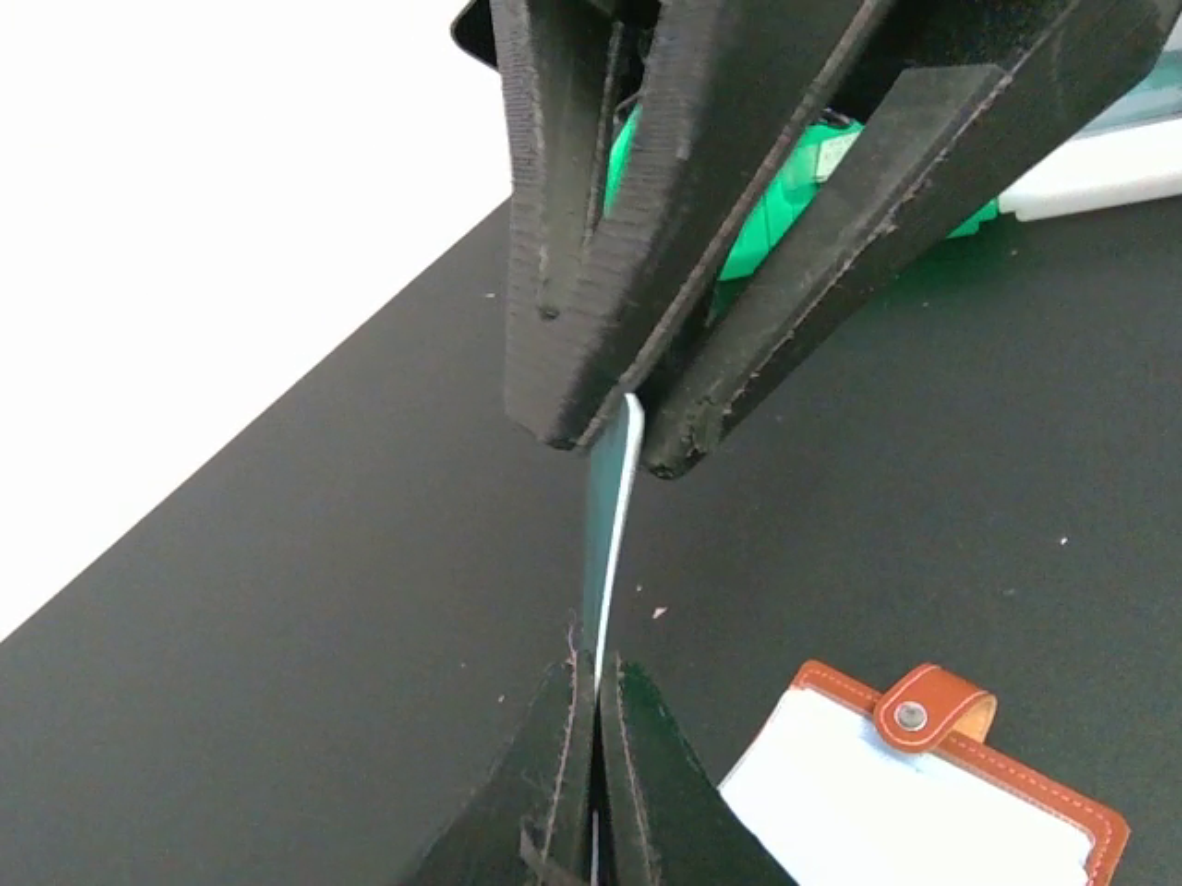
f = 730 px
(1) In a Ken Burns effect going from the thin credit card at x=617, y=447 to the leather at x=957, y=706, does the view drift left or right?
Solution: right
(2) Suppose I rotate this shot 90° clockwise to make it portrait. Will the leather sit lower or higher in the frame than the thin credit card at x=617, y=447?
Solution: lower
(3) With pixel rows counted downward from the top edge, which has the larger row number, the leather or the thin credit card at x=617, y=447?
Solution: the leather
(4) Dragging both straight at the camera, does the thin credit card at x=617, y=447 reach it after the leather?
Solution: no
